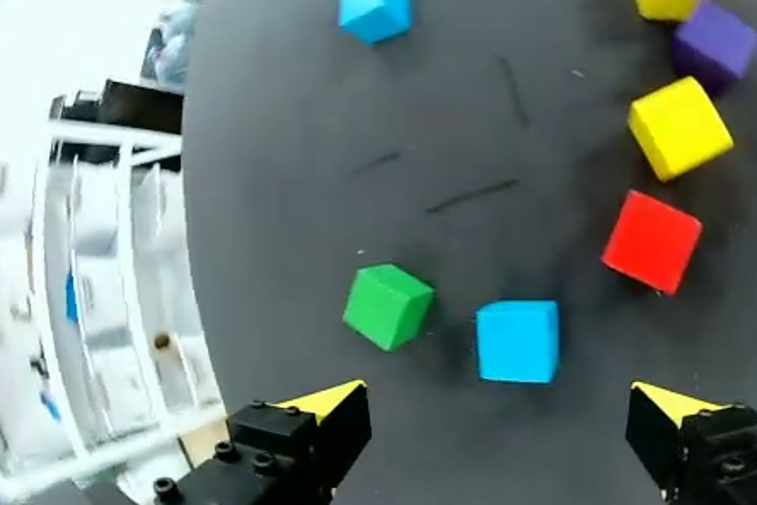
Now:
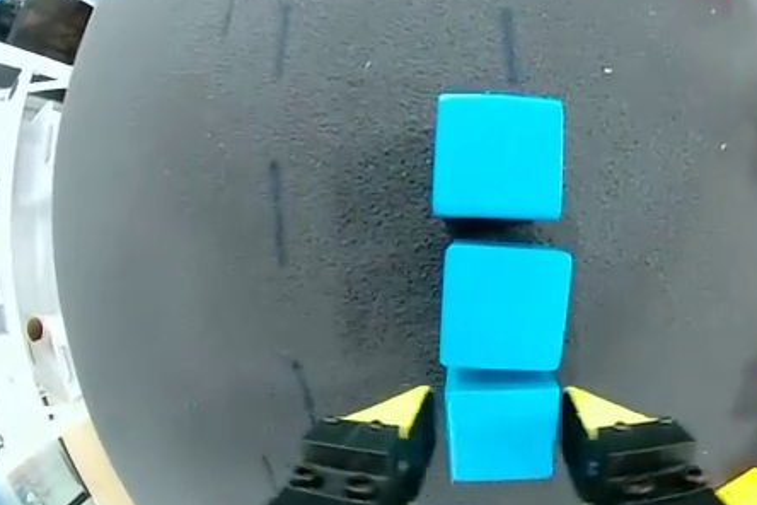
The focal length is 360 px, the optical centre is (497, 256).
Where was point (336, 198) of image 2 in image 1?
[329, 23]
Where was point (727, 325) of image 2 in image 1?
out of view
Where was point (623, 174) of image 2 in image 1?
out of view
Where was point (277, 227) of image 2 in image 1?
[306, 46]
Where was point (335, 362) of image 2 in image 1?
[325, 86]
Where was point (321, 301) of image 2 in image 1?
[322, 62]
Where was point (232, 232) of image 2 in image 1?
[288, 60]
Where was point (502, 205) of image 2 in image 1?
out of view
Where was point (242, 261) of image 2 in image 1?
[291, 68]
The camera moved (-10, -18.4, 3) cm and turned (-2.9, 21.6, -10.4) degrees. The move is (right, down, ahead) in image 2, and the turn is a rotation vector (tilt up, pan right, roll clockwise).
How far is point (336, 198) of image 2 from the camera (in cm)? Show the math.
In image 1: (329, 23)
Lens distortion: too large to triangulate
Depth by eye ≈ 10.8 cm
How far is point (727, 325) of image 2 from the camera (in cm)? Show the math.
In image 1: out of view, so can't triangulate
Depth by eye ≈ 12.2 cm
